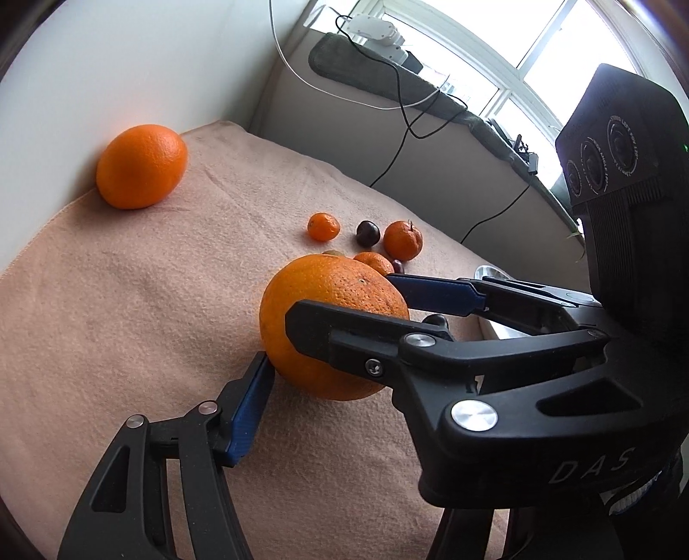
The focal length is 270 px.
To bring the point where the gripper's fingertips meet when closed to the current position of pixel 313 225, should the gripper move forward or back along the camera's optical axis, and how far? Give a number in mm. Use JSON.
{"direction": "forward", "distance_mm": 85}

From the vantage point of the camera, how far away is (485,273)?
0.953 feet

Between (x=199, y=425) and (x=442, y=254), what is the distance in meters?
0.330

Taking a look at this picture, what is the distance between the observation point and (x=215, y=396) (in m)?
0.107

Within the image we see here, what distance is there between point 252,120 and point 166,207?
36.4 centimetres

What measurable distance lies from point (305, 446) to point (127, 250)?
15.4 centimetres

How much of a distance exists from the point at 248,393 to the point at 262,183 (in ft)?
0.708

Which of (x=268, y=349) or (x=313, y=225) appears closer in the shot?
(x=268, y=349)

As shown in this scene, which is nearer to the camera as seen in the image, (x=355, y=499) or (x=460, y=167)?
(x=355, y=499)

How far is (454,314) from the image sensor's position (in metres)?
0.132

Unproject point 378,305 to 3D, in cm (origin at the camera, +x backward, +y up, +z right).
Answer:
(-10.5, -0.8, 1.5)

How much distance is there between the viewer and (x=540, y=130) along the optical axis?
872mm

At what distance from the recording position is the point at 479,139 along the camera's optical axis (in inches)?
15.33

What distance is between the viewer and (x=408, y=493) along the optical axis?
111mm

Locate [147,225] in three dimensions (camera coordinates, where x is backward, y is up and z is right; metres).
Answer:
(-0.146, 0.042, -0.133)

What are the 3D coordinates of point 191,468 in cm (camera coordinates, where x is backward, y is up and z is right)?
(-4.5, -4.4, -3.6)

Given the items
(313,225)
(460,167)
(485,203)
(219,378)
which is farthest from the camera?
(485,203)

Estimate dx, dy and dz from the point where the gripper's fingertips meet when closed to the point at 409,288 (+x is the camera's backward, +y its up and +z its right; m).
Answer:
(-0.014, 0.034, 0.039)

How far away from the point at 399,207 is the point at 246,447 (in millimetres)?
347

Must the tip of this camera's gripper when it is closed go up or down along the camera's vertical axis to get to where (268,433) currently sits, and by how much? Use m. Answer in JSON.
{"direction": "down", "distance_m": 0.034}

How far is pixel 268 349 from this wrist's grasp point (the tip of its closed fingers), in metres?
0.041

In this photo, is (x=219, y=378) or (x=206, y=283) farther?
(x=206, y=283)

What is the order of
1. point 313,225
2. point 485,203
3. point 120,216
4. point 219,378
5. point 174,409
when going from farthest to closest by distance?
point 485,203 → point 313,225 → point 120,216 → point 219,378 → point 174,409

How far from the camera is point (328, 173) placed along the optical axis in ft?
1.037

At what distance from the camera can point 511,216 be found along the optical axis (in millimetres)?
481

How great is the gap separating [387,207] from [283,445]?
0.986ft

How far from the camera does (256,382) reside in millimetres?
88
